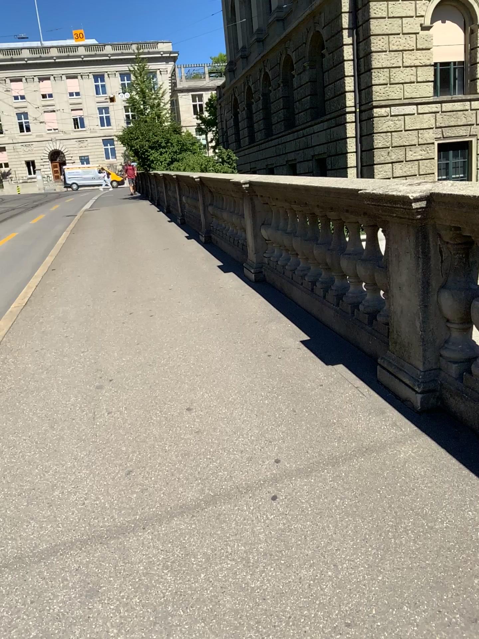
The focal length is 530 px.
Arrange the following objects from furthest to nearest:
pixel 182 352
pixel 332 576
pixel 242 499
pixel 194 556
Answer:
pixel 182 352 > pixel 242 499 > pixel 194 556 > pixel 332 576

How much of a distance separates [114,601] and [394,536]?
96 cm

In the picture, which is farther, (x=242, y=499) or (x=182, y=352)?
(x=182, y=352)

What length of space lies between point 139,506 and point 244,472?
463 mm

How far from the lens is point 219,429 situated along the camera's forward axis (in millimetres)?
2697

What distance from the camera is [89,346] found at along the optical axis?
4.16 metres

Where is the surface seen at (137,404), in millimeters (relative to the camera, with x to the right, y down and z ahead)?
(-601, 505, 3096)

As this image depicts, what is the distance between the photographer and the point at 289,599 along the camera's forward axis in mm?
1642

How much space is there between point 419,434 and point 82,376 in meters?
2.25

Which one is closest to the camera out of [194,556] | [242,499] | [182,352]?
[194,556]

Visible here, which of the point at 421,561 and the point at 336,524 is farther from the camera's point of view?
the point at 336,524

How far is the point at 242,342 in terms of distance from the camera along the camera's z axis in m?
3.92

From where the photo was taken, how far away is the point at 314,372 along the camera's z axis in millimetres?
3266

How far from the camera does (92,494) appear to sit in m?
2.30

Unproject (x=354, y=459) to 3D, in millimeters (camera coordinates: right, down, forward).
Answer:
(492, 612, 2301)

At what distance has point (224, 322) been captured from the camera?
14.5ft

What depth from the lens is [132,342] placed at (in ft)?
13.7

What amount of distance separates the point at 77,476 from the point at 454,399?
5.82 feet

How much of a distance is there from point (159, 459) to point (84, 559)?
639 millimetres

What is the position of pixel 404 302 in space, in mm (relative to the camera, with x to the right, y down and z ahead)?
(833, -79, 2707)

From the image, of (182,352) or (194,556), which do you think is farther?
(182,352)

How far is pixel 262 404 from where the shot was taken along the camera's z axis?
292 cm

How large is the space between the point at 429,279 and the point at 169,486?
1.52 meters
